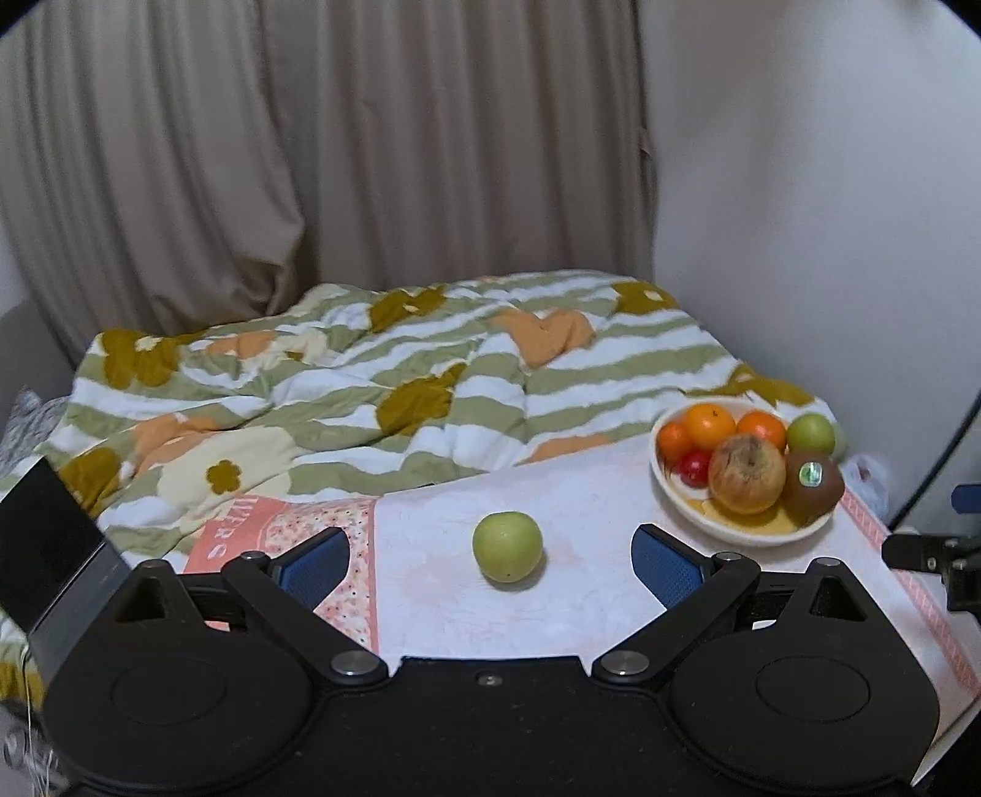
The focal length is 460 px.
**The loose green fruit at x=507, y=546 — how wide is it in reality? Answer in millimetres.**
53 mm

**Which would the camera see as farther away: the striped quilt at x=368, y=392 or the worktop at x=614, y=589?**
The striped quilt

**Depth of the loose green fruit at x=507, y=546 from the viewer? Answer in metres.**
0.329 m

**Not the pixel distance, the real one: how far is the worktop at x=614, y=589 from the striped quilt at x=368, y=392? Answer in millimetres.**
669 mm

